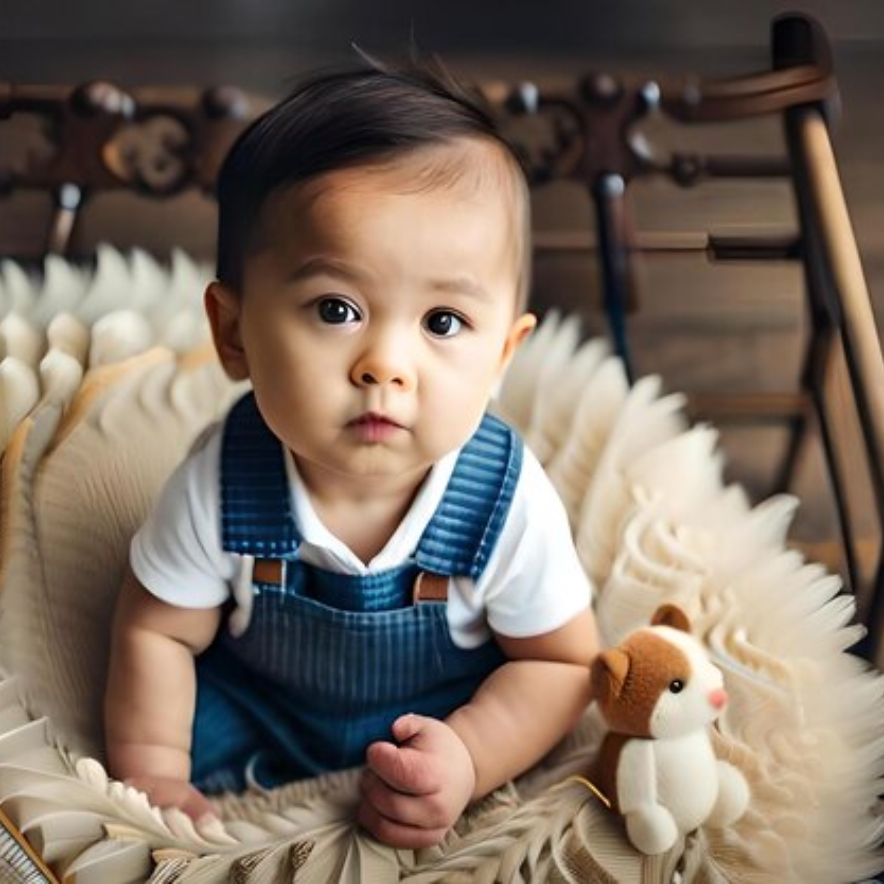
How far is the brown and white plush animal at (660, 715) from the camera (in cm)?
76.2
